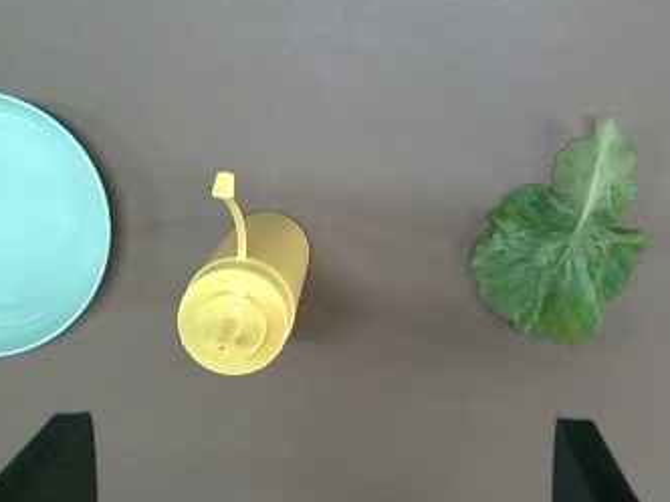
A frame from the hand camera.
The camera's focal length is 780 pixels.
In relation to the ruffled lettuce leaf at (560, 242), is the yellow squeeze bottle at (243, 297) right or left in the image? left
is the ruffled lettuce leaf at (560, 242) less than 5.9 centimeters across nope
